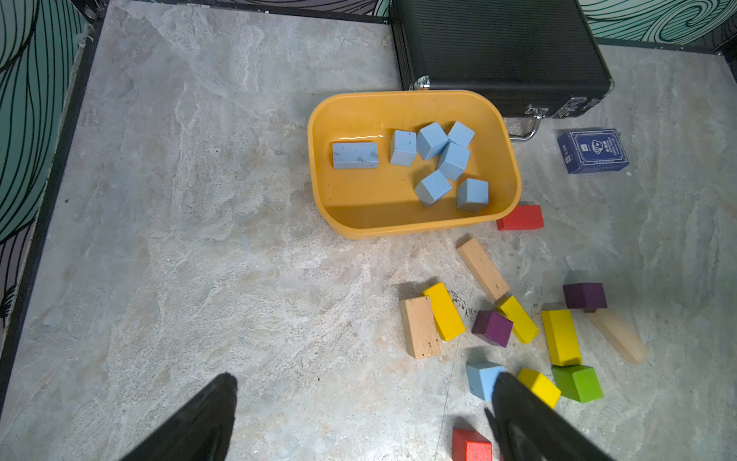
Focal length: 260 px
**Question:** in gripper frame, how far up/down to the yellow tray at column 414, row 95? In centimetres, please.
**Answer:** 8.7 centimetres up

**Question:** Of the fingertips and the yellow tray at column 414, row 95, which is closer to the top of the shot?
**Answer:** the yellow tray at column 414, row 95

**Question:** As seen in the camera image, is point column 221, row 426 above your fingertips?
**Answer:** no

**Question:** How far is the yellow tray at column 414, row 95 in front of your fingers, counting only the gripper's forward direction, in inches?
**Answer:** 11.7 inches

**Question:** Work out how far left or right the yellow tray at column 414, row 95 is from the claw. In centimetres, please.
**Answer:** 6.3 centimetres right

